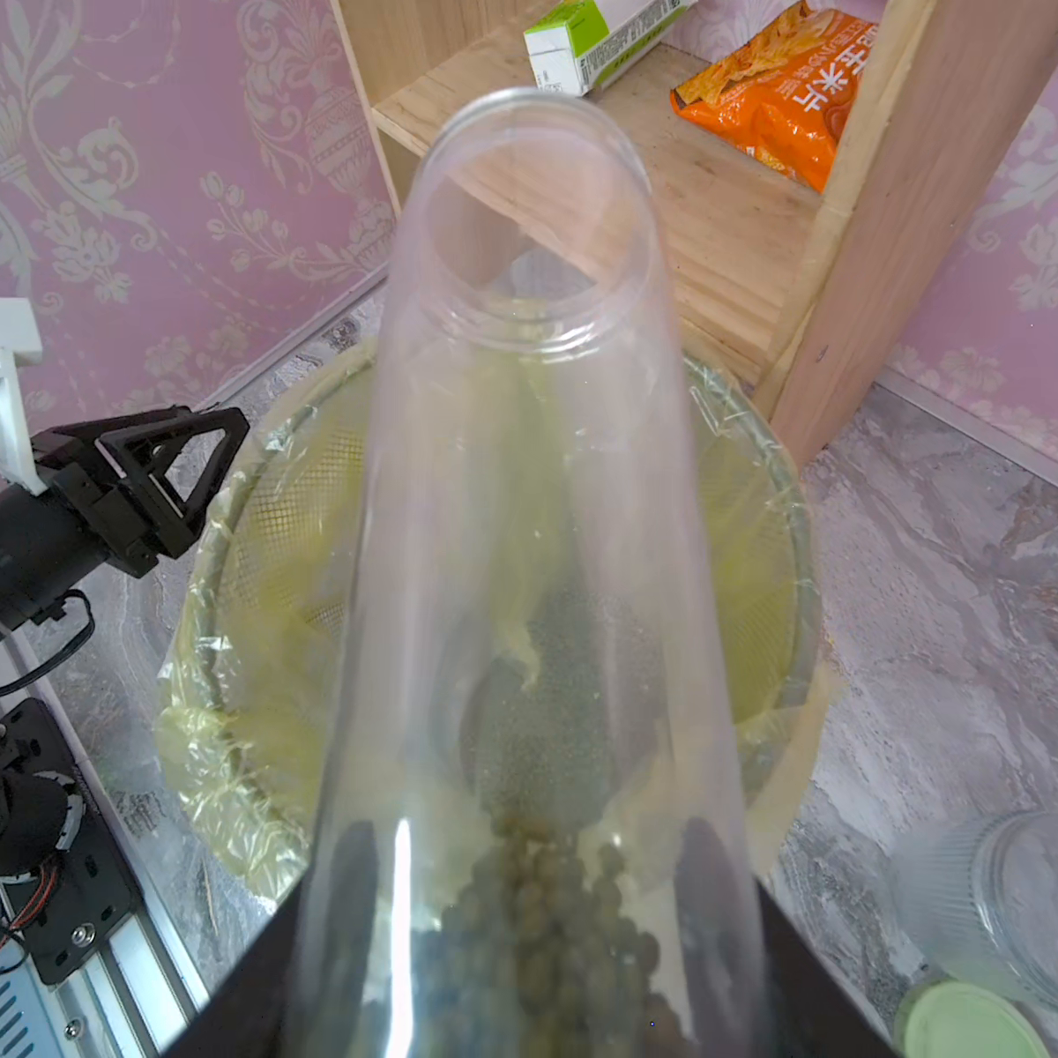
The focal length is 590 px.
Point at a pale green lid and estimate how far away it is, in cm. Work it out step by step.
Pixel: (956, 1019)
Edges: (897, 1019), (1026, 1019)
Apparent size = 1026 - 897 = 129 px
Real size ≈ 7.4 cm
Distance = focal length * real size / apparent size = 590 * 7.4 / 129 = 33.8 cm
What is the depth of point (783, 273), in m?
0.342
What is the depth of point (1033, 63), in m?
0.273
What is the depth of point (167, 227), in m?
0.575
